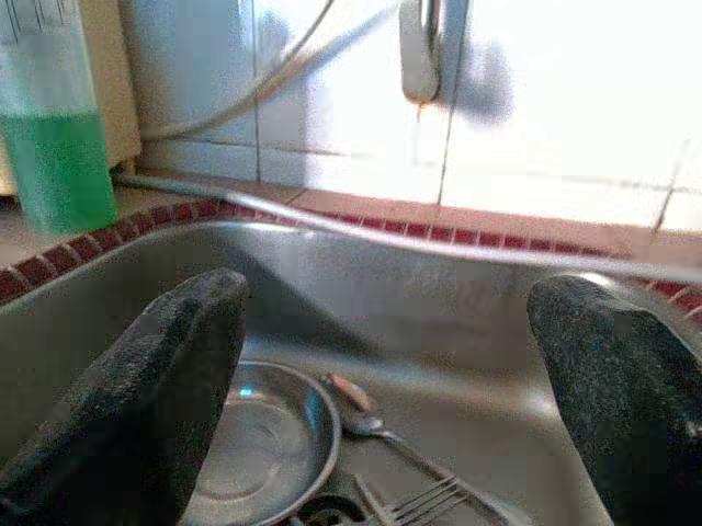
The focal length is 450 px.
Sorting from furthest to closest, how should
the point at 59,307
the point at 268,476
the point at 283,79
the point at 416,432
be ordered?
1. the point at 283,79
2. the point at 416,432
3. the point at 268,476
4. the point at 59,307

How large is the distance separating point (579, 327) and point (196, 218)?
36.1 cm

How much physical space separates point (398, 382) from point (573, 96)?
0.965ft

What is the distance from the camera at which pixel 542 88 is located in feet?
1.239

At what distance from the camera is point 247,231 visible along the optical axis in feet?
1.289

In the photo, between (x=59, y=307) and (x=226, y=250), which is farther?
(x=226, y=250)

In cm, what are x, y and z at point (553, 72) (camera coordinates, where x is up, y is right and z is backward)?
(15.7, 17.3, -37.1)

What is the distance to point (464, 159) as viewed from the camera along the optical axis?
0.415 meters

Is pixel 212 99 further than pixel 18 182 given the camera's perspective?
Yes

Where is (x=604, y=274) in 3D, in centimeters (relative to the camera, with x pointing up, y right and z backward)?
(-1.3, 18.7, -32.0)

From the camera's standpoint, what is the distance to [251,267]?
404 millimetres

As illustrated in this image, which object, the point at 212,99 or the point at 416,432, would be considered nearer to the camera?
the point at 416,432

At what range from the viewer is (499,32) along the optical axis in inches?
14.55

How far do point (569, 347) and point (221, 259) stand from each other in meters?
0.352

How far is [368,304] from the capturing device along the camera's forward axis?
39.2cm

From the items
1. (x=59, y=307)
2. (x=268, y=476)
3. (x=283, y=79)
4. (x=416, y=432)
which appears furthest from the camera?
(x=283, y=79)

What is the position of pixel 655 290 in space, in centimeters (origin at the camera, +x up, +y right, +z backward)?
(-2.3, 20.9, -29.8)

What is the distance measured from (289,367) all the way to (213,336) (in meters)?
0.353

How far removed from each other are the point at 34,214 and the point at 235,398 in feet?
0.708

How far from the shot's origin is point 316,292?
0.398m

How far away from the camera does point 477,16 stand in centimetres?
36.9

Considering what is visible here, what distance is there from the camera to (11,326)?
25.7cm

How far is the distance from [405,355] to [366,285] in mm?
77
